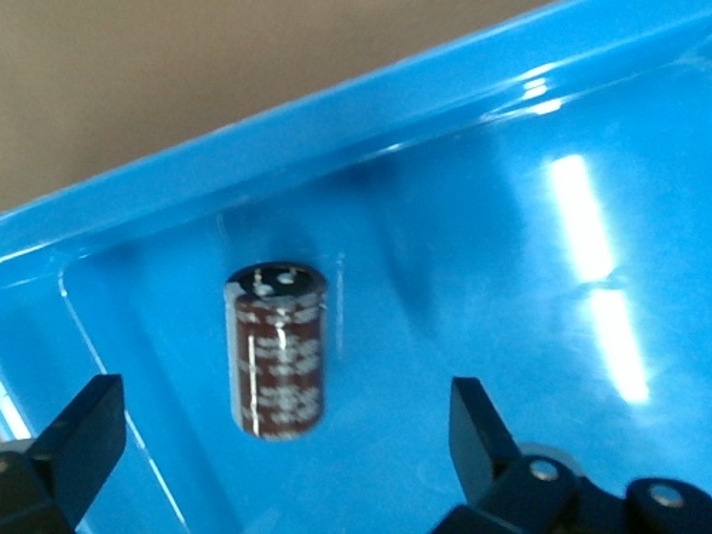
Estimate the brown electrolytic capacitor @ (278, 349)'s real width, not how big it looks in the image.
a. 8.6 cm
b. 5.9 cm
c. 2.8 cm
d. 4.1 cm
c
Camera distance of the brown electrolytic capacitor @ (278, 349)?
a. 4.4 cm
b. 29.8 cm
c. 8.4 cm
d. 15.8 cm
d
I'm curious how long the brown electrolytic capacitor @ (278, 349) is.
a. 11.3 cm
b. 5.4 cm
b
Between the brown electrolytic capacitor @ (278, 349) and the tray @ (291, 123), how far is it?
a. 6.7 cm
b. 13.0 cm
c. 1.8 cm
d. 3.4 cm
a
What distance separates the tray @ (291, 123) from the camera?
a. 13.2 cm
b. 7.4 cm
a
